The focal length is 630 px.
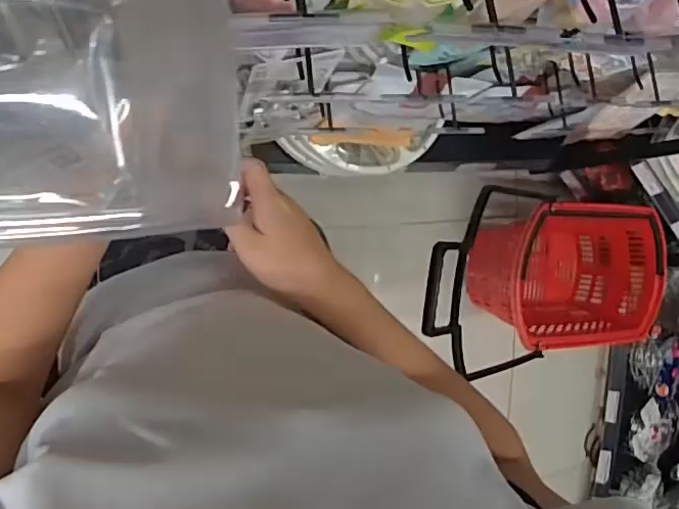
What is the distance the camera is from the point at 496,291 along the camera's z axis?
1.542 metres

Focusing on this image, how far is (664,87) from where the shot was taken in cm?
88.3

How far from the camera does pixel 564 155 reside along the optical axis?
1580mm

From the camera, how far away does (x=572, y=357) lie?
1.914 metres

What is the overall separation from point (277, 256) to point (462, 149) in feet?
3.668

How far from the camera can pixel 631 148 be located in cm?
148.9

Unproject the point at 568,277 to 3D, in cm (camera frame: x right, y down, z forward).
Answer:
(70.3, 9.4, 184.0)

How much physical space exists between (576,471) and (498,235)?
1.105 metres

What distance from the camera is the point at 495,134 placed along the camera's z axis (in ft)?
4.836

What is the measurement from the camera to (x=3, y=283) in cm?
37.1

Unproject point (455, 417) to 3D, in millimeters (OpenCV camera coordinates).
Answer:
(65, 89, 330)

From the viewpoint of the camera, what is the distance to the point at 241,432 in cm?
26.8

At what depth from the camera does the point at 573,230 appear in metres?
1.789

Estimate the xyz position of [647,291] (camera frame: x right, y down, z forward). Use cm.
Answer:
(86.4, 14.1, 160.9)
